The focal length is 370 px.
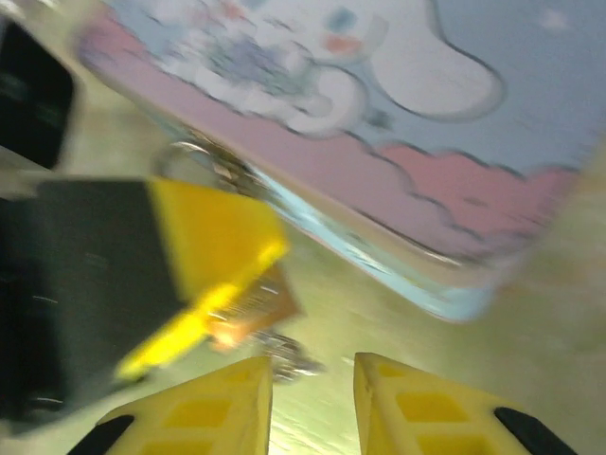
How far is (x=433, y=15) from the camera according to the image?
0.326 ft

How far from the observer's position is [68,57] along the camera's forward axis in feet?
1.070

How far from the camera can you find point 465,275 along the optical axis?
0.081 metres

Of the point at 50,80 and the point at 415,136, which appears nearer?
the point at 415,136

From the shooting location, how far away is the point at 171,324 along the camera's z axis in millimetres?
91

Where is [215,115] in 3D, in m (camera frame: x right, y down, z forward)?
(-0.029, -0.036, 0.119)

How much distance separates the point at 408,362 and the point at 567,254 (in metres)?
0.073

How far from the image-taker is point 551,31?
0.086 meters

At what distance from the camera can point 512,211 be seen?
0.079 metres

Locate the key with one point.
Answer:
(285, 358)

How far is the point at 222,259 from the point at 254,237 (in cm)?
1.3

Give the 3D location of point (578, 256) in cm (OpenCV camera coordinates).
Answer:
(10.1, 1.0, 13.5)

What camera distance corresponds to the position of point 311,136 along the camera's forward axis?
0.104 meters

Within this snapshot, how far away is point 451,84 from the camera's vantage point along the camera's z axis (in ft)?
0.303

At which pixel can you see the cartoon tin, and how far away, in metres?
(398, 105), 0.097 metres

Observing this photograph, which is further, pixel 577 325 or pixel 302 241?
pixel 302 241

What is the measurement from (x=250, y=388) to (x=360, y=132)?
68 mm

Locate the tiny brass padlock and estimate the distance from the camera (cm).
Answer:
[258, 305], 11.3 cm

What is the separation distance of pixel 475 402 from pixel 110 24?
0.577ft

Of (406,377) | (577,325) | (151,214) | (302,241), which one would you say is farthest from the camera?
(302,241)
